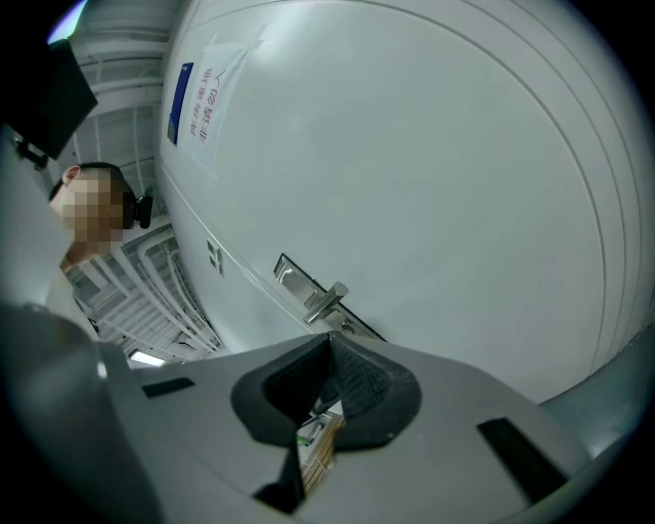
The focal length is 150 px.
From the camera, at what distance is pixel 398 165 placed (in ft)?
0.449

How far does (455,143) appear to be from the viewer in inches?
3.87

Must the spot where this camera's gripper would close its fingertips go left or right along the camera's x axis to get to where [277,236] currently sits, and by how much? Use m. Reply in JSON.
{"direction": "left", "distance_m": 0.088}

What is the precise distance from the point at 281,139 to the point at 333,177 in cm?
9.6

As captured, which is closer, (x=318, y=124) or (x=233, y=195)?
(x=318, y=124)

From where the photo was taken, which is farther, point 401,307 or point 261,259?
point 261,259

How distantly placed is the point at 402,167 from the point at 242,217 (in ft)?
0.992

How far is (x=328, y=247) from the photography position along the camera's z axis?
0.227 m

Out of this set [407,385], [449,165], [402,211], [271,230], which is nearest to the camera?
[407,385]

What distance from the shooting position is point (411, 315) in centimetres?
21.4

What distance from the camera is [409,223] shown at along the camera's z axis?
0.162m

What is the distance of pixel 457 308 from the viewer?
0.173 meters

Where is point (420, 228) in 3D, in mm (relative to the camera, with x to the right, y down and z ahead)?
(100, -39, 158)

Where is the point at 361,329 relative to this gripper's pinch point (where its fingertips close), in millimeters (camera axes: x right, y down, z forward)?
(63, 68, 163)

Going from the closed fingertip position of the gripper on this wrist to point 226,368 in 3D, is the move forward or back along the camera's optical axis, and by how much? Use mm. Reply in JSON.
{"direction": "back", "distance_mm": 51}

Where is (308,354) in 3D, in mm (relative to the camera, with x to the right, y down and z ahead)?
(-13, 52, 80)

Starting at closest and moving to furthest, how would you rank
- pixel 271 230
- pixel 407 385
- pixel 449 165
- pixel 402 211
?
pixel 407 385 < pixel 449 165 < pixel 402 211 < pixel 271 230

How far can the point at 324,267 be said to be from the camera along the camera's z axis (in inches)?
9.77

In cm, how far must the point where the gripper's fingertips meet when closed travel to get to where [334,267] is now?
14.2

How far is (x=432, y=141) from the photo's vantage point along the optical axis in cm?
10.9

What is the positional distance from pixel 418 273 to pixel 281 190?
22.7 centimetres

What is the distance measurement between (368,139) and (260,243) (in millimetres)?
260

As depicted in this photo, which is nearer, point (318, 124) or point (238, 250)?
point (318, 124)

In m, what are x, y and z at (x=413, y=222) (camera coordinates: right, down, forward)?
(0.093, -0.046, 0.159)

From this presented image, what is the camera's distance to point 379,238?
187 mm

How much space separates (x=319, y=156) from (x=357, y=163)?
1.97 inches

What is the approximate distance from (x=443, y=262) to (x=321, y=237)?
0.165 metres
